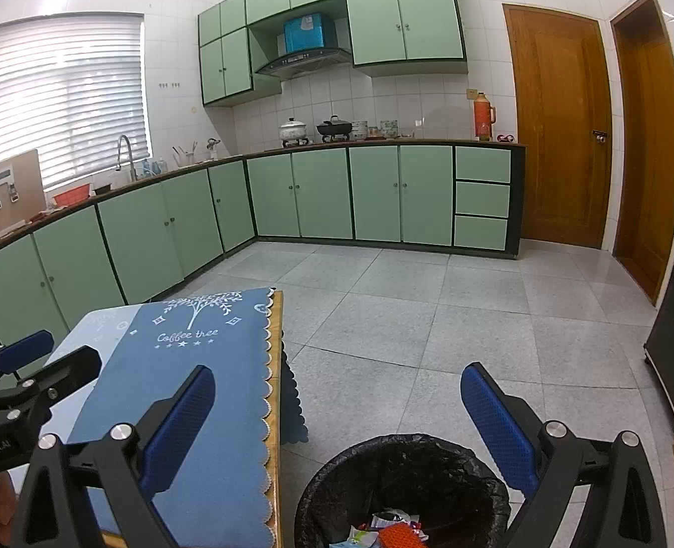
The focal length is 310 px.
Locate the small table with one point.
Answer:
(278, 487)

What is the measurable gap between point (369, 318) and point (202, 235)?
1.417 metres

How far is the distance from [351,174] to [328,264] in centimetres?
66.1

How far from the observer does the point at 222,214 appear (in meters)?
2.286

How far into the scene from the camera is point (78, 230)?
1214 millimetres

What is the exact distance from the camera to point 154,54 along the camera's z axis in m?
1.796

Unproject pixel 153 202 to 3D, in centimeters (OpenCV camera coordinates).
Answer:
(-117.2, -46.0, 167.2)

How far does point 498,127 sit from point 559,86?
2.314 ft

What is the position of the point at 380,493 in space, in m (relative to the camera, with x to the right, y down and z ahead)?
(0.091, 0.460, 0.518)

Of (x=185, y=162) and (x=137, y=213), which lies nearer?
(x=137, y=213)

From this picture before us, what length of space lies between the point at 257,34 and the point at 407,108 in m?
1.534

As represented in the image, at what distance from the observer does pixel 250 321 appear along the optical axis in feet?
1.813

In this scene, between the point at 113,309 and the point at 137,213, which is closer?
the point at 113,309

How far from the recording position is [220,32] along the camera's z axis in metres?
2.038

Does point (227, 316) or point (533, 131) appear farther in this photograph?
point (533, 131)

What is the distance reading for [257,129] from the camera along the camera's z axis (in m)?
2.844

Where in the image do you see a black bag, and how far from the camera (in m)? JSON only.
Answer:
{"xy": [403, 462], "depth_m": 0.499}

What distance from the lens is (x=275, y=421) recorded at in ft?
1.162

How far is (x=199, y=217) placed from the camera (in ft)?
6.747
